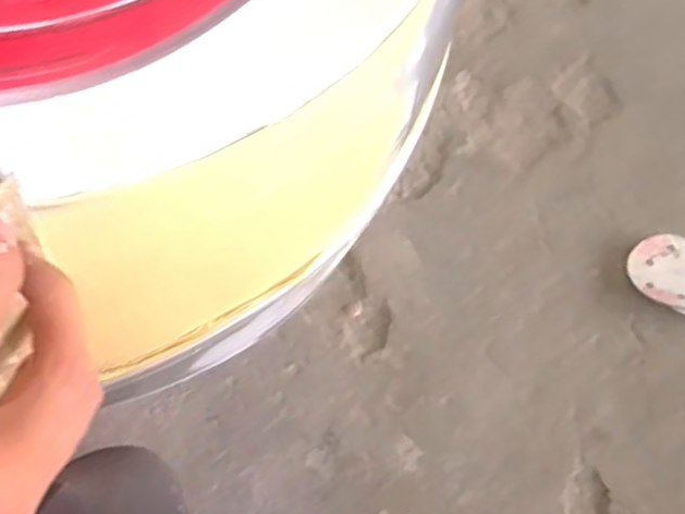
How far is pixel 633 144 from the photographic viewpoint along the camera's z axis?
111.5 centimetres

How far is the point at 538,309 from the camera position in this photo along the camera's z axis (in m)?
0.959

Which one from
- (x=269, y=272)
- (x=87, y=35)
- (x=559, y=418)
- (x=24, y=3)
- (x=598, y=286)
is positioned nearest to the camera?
(x=24, y=3)

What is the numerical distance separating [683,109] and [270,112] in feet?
3.462

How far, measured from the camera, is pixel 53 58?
214 mm

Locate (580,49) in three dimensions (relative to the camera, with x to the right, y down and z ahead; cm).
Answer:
(39.3, -34.7, 120.5)

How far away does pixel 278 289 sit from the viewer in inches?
15.85

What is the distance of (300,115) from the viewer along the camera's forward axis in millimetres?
296

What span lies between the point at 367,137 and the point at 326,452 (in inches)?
22.24

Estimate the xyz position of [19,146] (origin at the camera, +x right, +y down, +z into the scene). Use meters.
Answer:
(-0.109, -0.037, 0.219)

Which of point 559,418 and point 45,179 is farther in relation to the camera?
point 559,418

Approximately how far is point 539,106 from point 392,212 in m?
0.323

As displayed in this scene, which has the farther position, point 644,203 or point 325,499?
point 644,203

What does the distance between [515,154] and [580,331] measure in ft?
0.985

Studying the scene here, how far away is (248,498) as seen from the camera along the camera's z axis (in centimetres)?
80.3

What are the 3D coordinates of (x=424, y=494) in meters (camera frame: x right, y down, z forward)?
(0.094, 0.282, 0.821)

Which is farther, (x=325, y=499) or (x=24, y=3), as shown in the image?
(x=325, y=499)

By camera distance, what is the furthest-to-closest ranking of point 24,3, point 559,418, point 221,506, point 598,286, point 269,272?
point 598,286, point 559,418, point 221,506, point 269,272, point 24,3

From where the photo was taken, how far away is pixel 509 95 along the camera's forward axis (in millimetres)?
1149

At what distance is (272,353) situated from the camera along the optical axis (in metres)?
0.889

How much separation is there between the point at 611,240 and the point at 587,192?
8.7 centimetres

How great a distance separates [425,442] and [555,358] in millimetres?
213

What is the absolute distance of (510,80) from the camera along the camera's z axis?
1.165 metres
